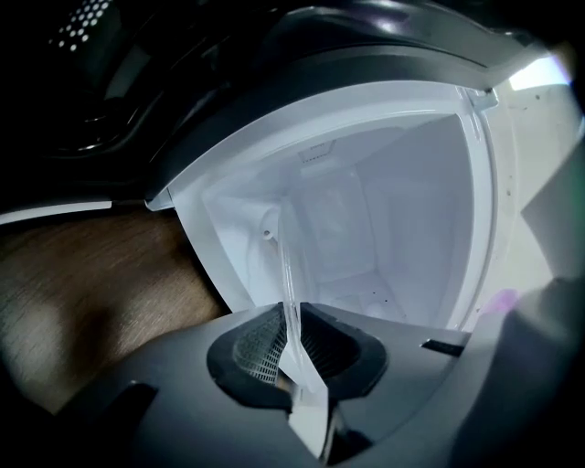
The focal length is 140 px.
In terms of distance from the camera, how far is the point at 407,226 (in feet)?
0.634

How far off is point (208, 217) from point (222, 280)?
0.051m

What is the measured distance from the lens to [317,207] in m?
0.331

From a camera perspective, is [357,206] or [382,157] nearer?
[382,157]

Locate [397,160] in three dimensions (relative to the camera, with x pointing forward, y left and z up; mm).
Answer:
(163, -157, 113)

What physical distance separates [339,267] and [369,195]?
0.202 meters

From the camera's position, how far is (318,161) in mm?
243

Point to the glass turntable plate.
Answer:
(289, 273)

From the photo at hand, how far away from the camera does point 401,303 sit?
0.700ft

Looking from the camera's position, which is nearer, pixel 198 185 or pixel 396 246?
pixel 198 185

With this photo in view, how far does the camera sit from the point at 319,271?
1.237ft

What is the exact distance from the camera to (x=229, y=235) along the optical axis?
10.0 cm

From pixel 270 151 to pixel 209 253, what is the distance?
8.1 centimetres

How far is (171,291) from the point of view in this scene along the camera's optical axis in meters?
0.084

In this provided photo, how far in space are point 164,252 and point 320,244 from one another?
32.3 centimetres

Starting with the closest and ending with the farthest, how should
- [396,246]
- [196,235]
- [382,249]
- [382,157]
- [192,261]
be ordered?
[196,235]
[192,261]
[382,157]
[396,246]
[382,249]

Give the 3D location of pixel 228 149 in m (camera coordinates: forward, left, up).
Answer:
(0.060, 0.033, 0.044)

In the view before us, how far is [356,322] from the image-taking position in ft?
0.231
